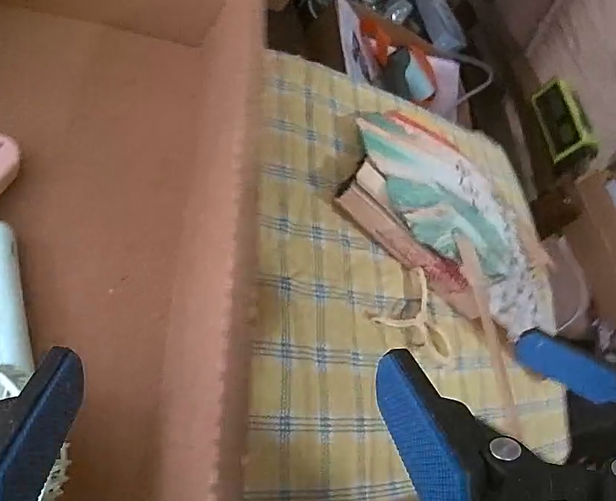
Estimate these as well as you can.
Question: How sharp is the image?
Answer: It is rather soft and blurry, with little fine detail.

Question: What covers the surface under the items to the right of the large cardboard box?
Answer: A yellow cloth with blue checks

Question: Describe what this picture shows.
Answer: Two blue and black gripper fingers reach over an open cardboard box and a checked cloth, on which lie a pale looped cord and a green and white patterned item on a stick, with clutter behind.

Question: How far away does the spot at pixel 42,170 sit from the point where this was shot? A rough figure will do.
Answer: 10 inches

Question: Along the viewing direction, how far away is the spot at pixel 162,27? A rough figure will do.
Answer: 13 inches

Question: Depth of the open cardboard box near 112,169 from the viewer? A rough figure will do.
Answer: 11 inches

